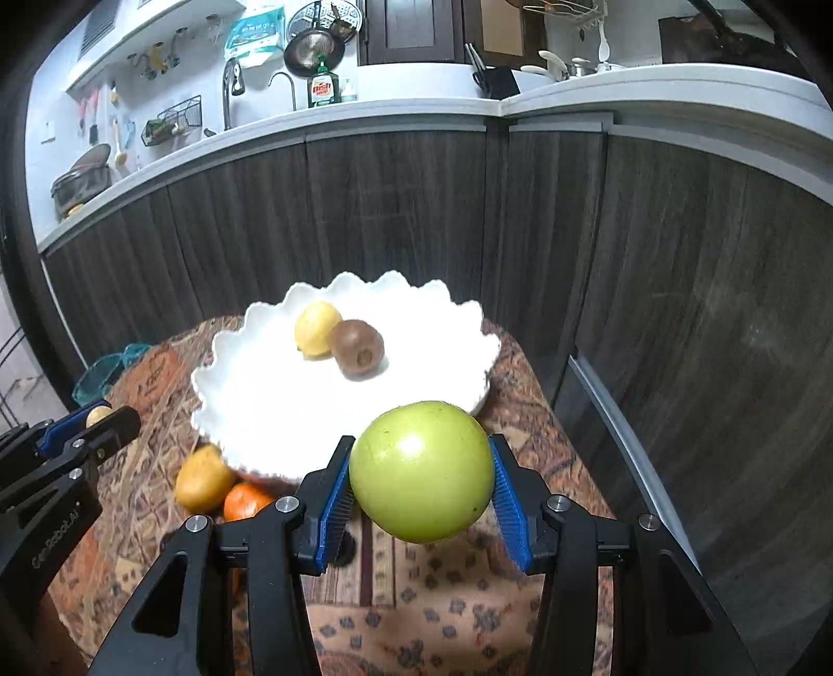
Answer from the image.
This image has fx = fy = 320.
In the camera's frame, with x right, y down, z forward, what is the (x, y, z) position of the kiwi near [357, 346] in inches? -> (-2.4, -0.4, 12.0)
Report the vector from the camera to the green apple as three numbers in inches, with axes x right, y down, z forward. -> (0.0, 1.2, 3.3)
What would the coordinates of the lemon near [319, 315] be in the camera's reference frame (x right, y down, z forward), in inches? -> (-4.3, -1.8, 13.1)
